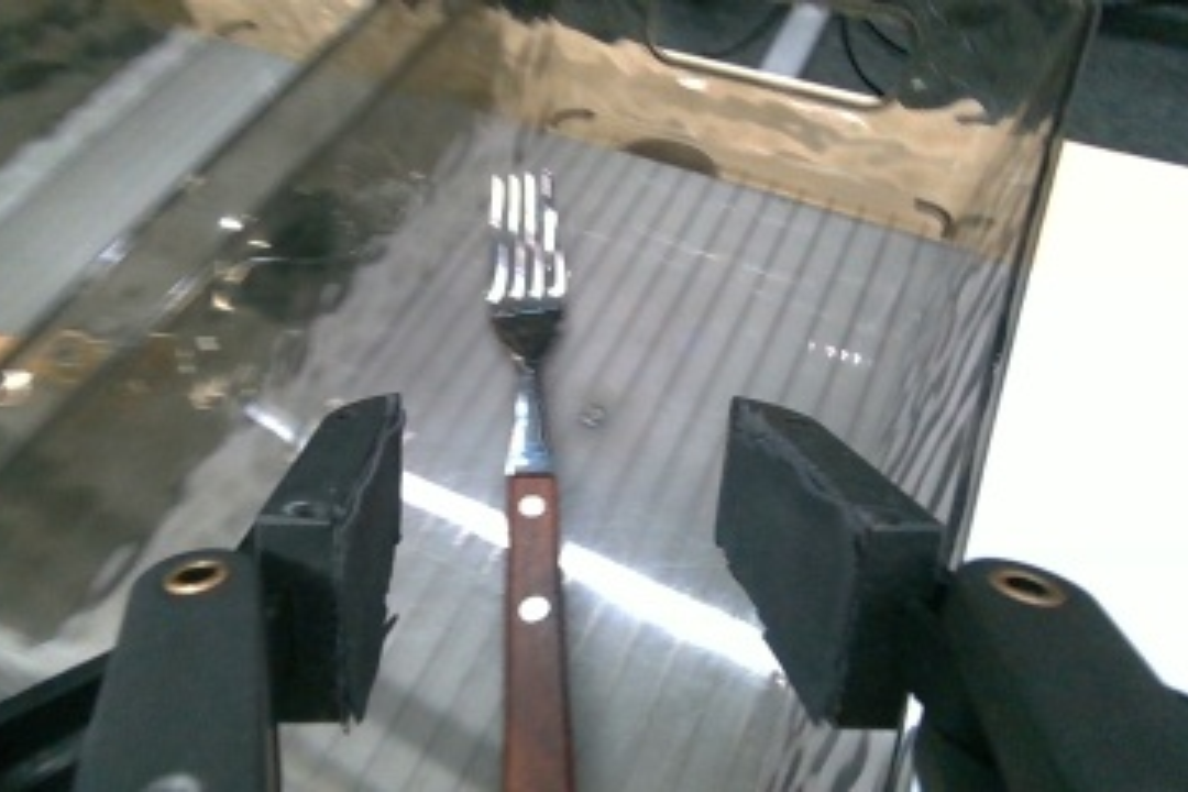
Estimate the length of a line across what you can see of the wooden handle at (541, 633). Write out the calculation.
Physical size: about 1.4 cm
Edges: (506, 633), (562, 633)
Size in pixels = 562 - 506 = 56 px
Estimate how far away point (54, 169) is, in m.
0.29
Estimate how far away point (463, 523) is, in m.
0.20
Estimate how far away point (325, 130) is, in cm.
19.6
